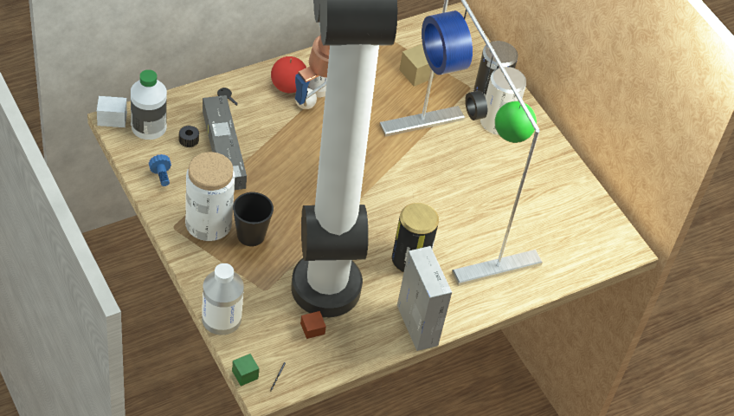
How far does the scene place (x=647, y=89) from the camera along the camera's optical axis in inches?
98.76

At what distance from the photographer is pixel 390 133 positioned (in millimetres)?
2730

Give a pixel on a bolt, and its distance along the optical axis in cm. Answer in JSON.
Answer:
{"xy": [160, 167], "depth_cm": 259.6}

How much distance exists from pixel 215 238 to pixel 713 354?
4.429 ft

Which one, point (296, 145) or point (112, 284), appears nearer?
point (296, 145)

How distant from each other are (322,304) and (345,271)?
0.069 meters

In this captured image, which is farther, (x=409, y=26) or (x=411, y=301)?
(x=409, y=26)

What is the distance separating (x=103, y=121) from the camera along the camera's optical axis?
2.668m

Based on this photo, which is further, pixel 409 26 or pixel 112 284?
pixel 112 284

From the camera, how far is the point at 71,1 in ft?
9.238

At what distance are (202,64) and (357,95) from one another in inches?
41.68

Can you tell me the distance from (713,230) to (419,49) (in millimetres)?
1115

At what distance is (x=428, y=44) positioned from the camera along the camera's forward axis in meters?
2.527

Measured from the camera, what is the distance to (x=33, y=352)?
259.1 centimetres

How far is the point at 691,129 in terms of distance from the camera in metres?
2.433

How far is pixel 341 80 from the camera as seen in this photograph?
6.967 ft

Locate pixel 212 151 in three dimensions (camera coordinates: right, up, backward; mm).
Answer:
(-278, 102, -2659)

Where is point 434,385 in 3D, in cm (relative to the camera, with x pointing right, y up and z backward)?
(14.8, -38.4, -321.2)
